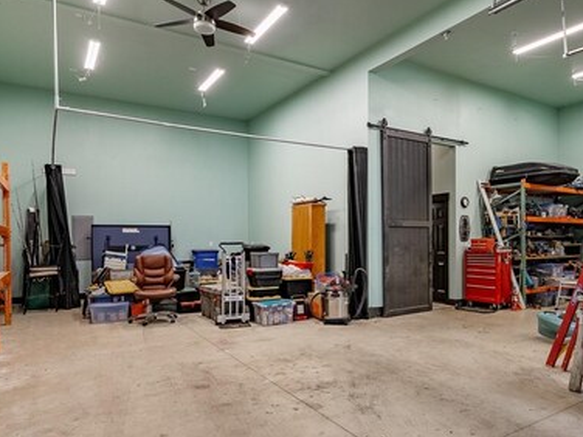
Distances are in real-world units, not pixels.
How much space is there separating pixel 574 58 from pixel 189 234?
27.1ft

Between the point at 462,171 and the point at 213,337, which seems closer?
the point at 213,337

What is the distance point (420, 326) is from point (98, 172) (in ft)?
23.5

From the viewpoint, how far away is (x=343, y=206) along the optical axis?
6.63 m

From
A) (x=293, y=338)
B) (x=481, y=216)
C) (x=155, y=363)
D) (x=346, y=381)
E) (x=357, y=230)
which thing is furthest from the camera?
(x=481, y=216)

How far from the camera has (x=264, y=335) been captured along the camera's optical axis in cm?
489

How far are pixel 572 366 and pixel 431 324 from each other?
101 inches

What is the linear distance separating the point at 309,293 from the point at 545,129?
20.8 ft

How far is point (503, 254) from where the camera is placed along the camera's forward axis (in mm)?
6304

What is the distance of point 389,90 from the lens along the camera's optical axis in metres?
6.41

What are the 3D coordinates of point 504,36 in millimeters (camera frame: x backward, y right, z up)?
(-5471, 3056, 2568)

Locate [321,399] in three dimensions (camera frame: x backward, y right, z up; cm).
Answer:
(-280, 24, -133)

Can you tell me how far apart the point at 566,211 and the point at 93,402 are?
26.1ft

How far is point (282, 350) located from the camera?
4135mm

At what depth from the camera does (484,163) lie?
7.18 m

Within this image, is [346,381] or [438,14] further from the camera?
[438,14]

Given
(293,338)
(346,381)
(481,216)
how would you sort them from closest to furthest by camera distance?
(346,381) < (293,338) < (481,216)

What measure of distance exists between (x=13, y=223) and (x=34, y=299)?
5.46ft

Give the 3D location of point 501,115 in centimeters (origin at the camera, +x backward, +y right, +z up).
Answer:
(-747, 417, 201)

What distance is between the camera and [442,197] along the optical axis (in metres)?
7.13

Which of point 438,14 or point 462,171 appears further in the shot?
point 462,171

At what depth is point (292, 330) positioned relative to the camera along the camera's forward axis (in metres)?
5.11

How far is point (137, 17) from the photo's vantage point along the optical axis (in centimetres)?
587
